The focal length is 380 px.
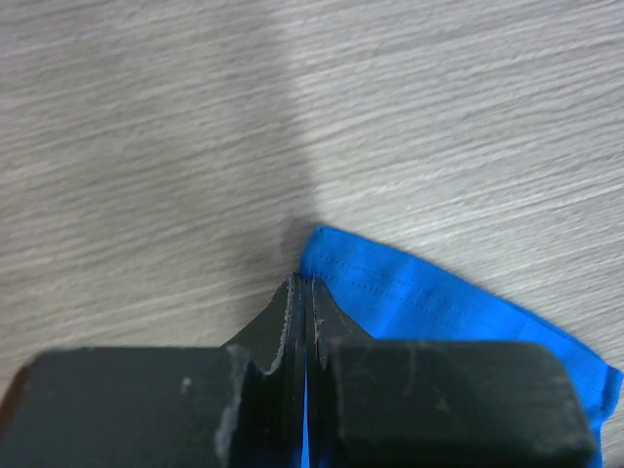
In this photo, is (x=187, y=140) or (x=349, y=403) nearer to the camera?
(x=349, y=403)

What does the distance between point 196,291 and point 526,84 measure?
0.154 meters

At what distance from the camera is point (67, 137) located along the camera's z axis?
0.132 metres

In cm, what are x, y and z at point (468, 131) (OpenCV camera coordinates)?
(6.2, -4.2, 15.1)

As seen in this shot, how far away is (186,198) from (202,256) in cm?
2.3

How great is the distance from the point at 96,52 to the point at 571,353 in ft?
0.747

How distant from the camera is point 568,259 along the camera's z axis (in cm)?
16.8

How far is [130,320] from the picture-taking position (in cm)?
14.7

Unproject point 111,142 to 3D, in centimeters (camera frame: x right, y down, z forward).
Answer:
(-7.1, -3.3, 13.4)

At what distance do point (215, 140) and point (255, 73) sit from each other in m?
0.028

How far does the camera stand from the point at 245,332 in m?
0.087

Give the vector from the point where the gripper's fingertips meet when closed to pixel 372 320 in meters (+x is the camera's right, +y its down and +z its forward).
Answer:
(0.028, 0.016, 0.006)

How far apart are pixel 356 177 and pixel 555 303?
110 millimetres

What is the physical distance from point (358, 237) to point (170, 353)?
4.77 inches

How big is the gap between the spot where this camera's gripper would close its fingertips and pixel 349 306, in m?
0.021

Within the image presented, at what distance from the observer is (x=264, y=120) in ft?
0.458

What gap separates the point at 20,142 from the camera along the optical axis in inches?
5.12

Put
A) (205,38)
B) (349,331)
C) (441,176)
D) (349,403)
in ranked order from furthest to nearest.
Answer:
(441,176) > (205,38) > (349,331) > (349,403)

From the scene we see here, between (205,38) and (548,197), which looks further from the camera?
(548,197)

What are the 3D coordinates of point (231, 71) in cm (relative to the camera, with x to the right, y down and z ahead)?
(-2.9, -5.8, 13.5)

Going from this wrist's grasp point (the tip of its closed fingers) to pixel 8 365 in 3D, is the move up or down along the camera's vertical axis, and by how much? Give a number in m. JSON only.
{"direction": "down", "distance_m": 0.031}

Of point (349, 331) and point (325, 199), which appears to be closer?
point (349, 331)

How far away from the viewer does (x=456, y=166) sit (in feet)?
0.502

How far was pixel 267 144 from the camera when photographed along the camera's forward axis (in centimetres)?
14.1

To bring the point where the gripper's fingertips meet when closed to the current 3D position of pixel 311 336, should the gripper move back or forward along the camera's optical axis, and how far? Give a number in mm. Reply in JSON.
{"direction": "back", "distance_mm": 65}

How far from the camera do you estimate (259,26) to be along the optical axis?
0.438 ft

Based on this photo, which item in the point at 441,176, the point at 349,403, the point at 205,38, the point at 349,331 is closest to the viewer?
the point at 349,403
